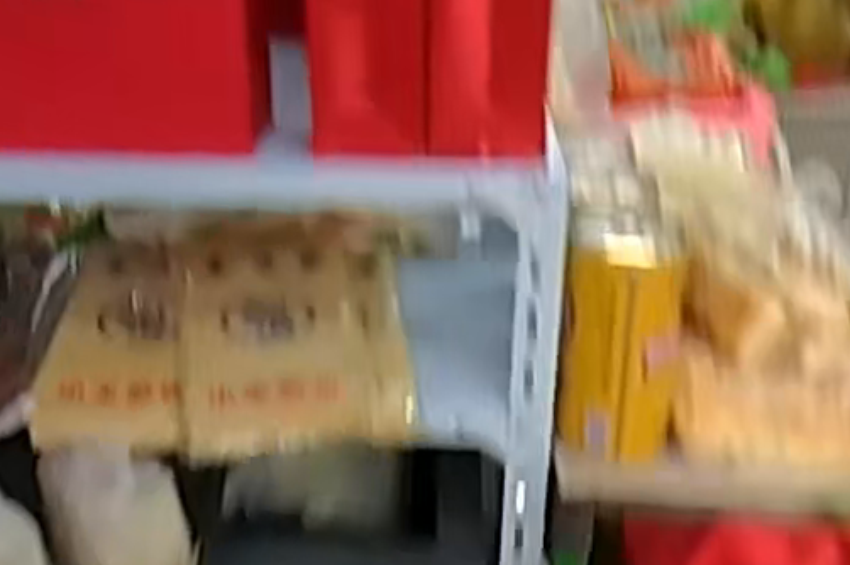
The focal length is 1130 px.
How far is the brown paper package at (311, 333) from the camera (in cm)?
99.5
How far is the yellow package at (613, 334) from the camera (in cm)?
85.5
